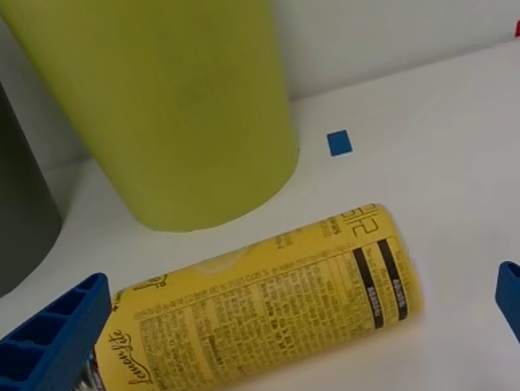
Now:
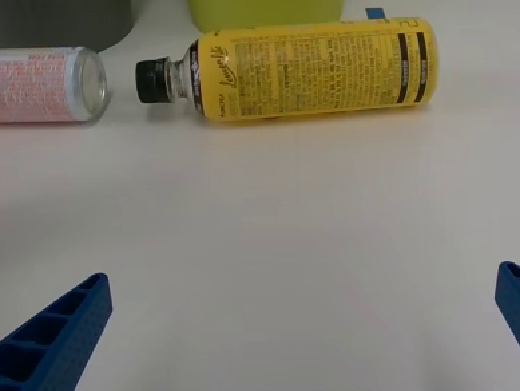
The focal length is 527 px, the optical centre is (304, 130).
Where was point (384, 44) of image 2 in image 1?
[337, 272]
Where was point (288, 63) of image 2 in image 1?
[213, 333]
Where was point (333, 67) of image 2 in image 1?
[276, 322]
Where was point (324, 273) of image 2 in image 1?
out of view
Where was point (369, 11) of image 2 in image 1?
[332, 139]
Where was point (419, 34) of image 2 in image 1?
[380, 242]
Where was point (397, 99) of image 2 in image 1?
[374, 328]
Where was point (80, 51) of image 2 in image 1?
out of view
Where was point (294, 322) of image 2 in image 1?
out of view
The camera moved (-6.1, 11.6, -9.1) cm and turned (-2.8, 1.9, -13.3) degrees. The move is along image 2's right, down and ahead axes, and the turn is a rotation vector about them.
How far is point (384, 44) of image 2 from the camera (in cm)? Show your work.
In image 1: (337, 272)
Lens distortion: small
Corrected for the turn = (337, 272) rotated by (2.8, -1.9, 13.3) degrees = (289, 247)
Disparity in y = 247 - 44 = 203 px
Pixels from centre = 247 - 130 = 117 px
Depth = (focal length * move down - pixels from centre * move ahead) / disparity = (527 * 11.6 - 117 * (-9.1)) / 203 = (6113.2 - (-1064.7)) / 203 = 7177.9 / 203 = 35.4 cm
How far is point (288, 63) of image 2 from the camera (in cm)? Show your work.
In image 1: (213, 333)
Lens distortion: small
Corrected for the turn = (213, 333) rotated by (2.8, -1.9, 13.3) degrees = (156, 278)
Disparity in y = 278 - 63 = 215 px
Pixels from centre = 278 - 130 = 148 px
Depth = (focal length * move down - pixels from centre * move ahead) / disparity = (527 * 11.6 - 148 * (-9.1)) / 215 = (6113.2 - (-1346.8)) / 215 = 7460 / 215 = 34.7 cm
